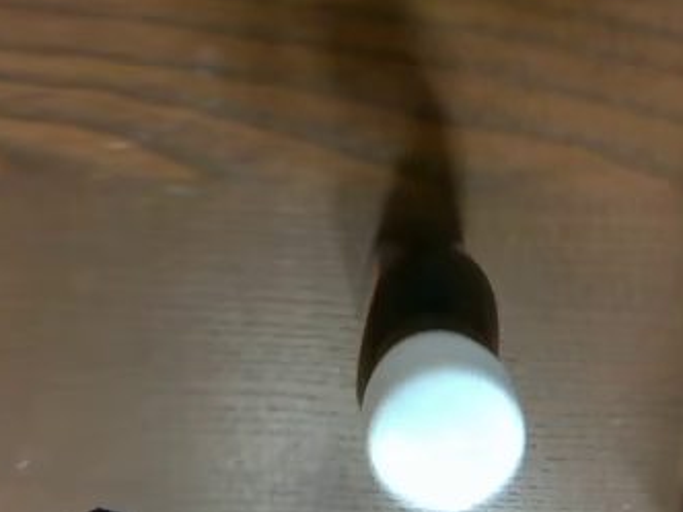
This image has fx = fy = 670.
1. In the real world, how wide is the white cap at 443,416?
Approximately 2.7 cm.
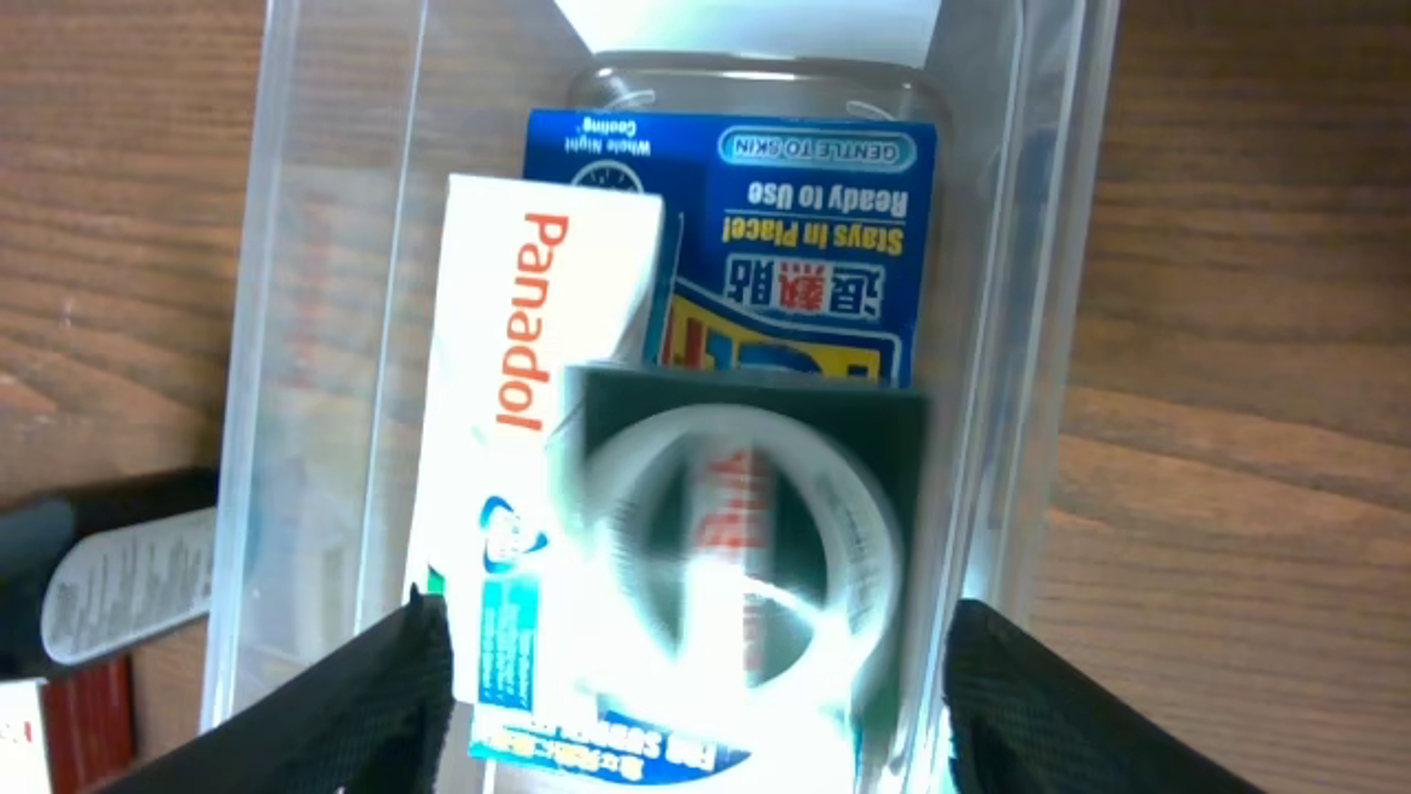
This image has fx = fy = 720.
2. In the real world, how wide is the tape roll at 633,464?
Approximately 6.1 cm.
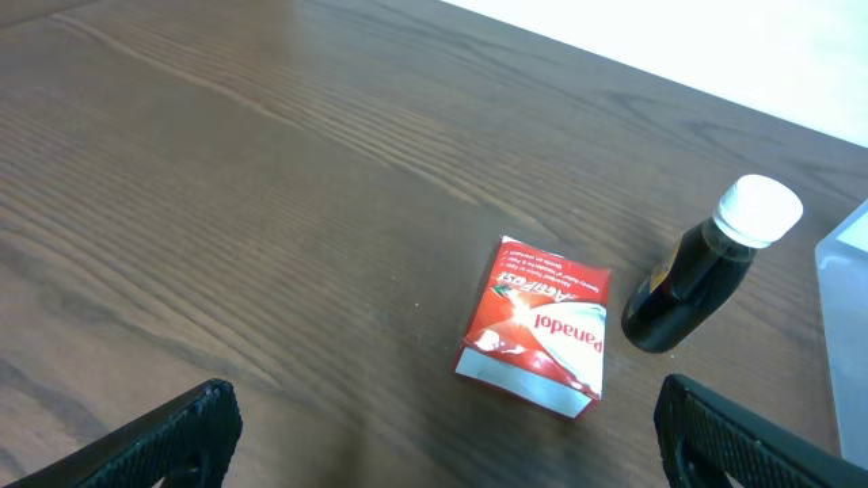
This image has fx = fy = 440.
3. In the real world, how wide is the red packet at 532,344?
Approximately 6.7 cm.
